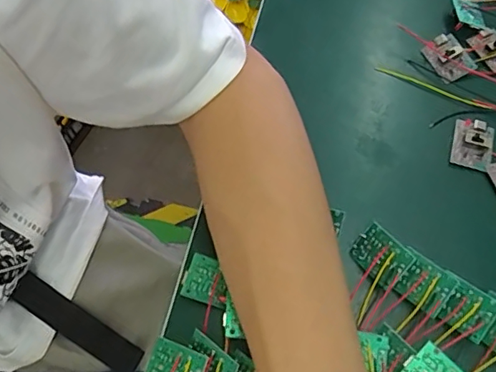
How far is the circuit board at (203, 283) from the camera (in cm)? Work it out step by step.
Endpoints: (182, 277), (226, 292)
Real span ≈ 2.8 cm
Span in pixels = √((226 - 182)² + (292 - 277)²) = 46 px
Focal length ≈ 500 px
Depth = focal length × real span / span in pixels = 500 × 2.8 / 46 = 30.4 cm
